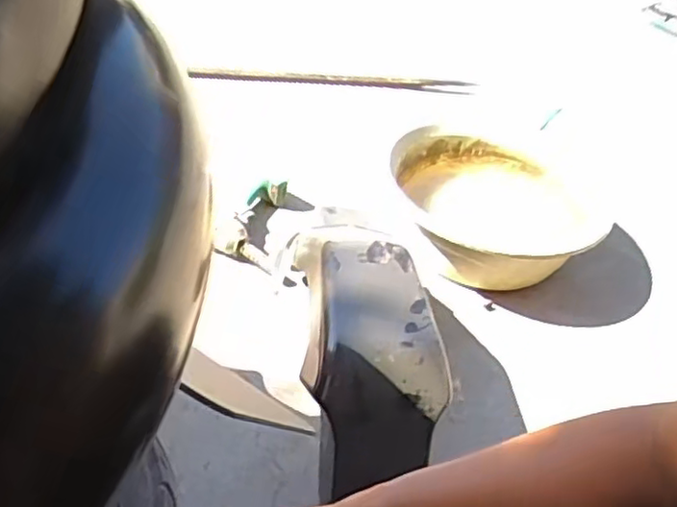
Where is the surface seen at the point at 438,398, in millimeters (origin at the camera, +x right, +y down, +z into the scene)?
(107, 156, 718)

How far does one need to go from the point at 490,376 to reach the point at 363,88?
0.86 metres

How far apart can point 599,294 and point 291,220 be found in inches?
20.36

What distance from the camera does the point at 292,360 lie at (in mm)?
1024

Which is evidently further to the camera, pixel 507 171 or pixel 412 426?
pixel 507 171

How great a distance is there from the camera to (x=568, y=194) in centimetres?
113.3

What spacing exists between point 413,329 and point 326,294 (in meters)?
0.11

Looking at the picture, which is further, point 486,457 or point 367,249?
point 367,249

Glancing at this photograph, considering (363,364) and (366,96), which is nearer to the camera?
(363,364)

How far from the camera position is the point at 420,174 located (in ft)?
3.98

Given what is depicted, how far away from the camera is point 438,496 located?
465 millimetres

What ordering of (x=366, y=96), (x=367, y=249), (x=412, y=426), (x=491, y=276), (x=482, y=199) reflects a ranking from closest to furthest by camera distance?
(x=412, y=426) < (x=367, y=249) < (x=491, y=276) < (x=482, y=199) < (x=366, y=96)

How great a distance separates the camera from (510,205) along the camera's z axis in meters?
1.14

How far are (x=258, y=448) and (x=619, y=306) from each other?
63.5 centimetres

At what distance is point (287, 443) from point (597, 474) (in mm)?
443

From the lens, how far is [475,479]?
46.7 centimetres

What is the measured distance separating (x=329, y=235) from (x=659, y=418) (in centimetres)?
52.7

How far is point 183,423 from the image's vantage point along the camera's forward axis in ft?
2.75

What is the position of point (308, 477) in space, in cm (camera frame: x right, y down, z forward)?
(-3.6, 26.4, 78.7)

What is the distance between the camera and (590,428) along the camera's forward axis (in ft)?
1.50

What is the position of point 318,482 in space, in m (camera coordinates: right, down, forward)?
(-0.023, 0.268, 0.782)

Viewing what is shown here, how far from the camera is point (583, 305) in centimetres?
107.4

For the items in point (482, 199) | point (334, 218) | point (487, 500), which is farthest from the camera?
point (482, 199)
